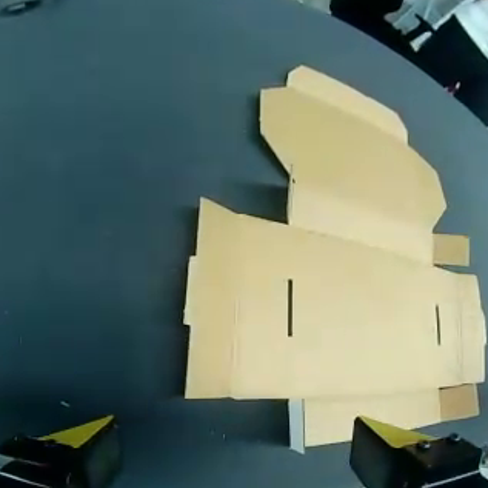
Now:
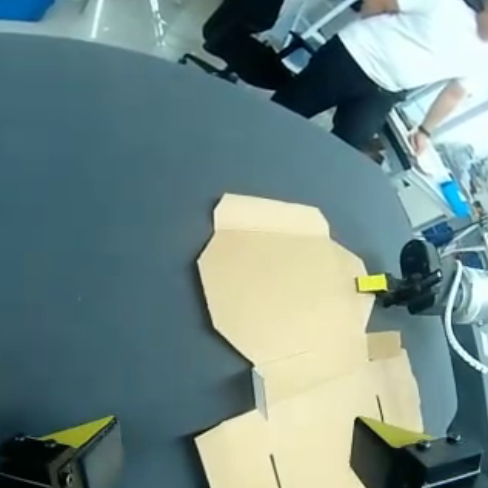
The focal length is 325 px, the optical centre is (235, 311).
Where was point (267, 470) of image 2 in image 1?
[280, 294]
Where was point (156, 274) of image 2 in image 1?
[215, 96]
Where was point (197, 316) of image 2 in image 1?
[248, 126]
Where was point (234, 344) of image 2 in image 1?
[276, 153]
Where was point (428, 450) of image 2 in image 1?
on the gripper
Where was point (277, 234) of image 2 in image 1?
[349, 112]
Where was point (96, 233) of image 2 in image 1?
[171, 64]
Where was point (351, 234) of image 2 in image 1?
[440, 154]
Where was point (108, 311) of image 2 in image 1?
[163, 105]
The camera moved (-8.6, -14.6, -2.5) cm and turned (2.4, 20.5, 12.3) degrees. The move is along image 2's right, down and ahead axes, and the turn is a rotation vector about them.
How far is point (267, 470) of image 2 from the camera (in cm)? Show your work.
Same point in image 1: (280, 294)
Lens distortion: too large to triangulate
Depth by eye ≈ 27.1 cm
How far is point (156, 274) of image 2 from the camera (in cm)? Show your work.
Same point in image 1: (215, 96)
Lens distortion: too large to triangulate
Depth by eye ≈ 26.2 cm
